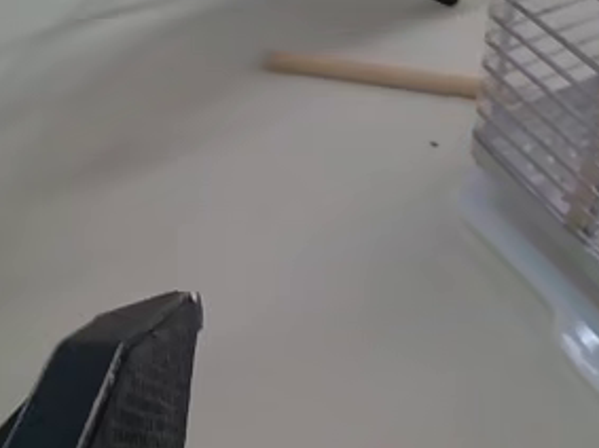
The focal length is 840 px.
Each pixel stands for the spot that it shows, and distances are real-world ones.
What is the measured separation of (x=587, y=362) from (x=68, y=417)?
0.749ft

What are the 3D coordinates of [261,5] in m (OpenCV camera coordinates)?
(-0.018, -0.106, 0.410)

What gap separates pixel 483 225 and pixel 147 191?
129 millimetres

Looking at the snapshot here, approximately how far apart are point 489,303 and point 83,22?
0.245m

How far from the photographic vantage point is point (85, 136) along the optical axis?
1.155ft

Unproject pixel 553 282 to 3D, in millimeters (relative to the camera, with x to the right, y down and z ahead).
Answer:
(87, 20, 284)

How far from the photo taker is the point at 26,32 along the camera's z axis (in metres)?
0.406

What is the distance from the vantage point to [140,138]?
1.148 ft

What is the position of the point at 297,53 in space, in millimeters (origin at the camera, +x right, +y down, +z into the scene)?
(-1, -77, 383)

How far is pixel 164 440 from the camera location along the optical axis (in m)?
0.083

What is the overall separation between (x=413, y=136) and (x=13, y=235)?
0.161m

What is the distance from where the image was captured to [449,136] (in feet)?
1.116

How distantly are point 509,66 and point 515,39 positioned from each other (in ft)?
0.041

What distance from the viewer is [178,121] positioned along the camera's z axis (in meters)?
0.355

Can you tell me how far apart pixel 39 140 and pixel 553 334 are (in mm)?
220

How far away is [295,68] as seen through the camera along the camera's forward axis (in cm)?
37.4

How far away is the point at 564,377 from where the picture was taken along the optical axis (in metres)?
0.263

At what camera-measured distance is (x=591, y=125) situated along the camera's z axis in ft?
0.855
